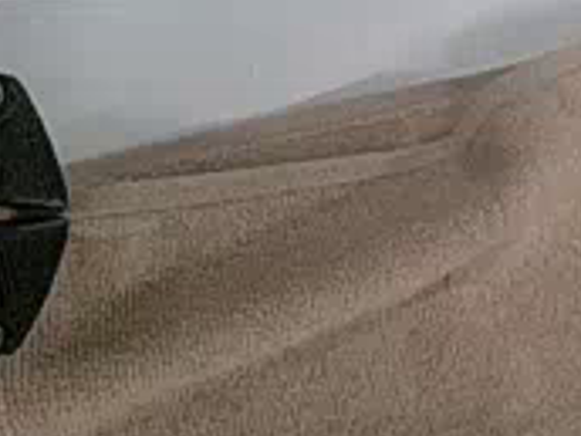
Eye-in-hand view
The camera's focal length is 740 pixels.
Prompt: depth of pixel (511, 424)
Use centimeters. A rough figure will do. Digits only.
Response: 26

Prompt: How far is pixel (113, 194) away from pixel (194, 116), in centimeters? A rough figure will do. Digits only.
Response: 4

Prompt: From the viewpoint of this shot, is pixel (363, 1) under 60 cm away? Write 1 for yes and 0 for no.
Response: 1

